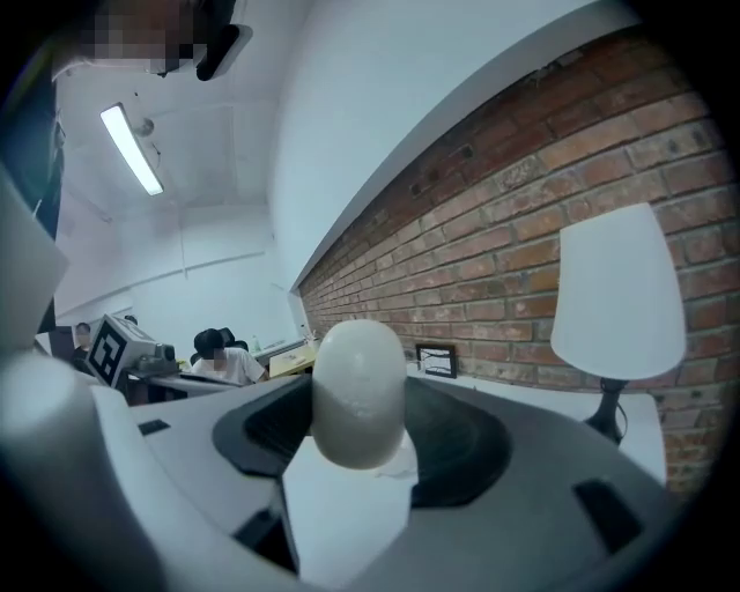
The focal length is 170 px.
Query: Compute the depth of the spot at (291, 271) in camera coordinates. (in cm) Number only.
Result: 170.2
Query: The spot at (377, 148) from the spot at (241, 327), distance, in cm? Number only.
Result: 243.7
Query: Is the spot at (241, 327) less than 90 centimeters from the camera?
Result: No.
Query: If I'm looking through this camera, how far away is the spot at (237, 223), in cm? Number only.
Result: 212.7
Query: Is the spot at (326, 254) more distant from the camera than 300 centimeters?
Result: No.
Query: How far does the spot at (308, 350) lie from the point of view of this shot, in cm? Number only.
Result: 147.0
